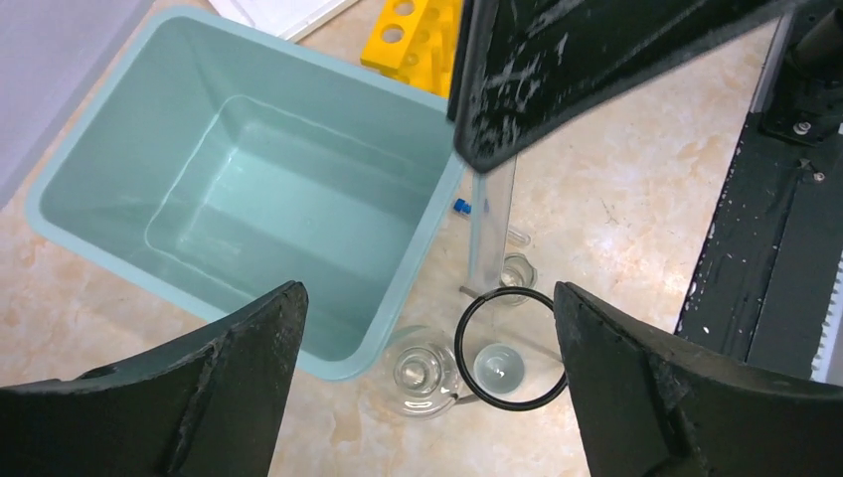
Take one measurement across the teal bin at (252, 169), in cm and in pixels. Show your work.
Real span: about 21.0 cm
Edges: (186, 309), (317, 53)
Apparent span = sqrt((317 - 186)^2 + (309 - 53)^2) = 288 px
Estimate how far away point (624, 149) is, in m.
0.451
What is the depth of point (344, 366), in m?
0.270
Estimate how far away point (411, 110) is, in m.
0.329
